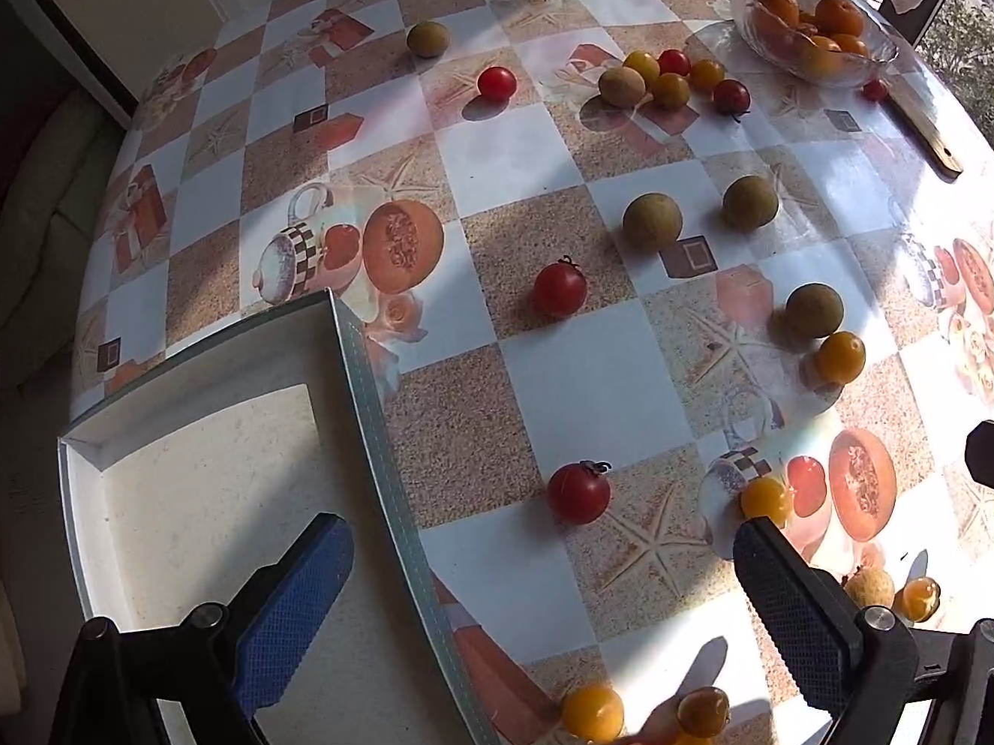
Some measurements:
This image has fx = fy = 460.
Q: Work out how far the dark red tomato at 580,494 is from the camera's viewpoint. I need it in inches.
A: 6.3 inches
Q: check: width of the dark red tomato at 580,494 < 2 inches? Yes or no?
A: yes
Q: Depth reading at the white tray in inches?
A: 7.2 inches
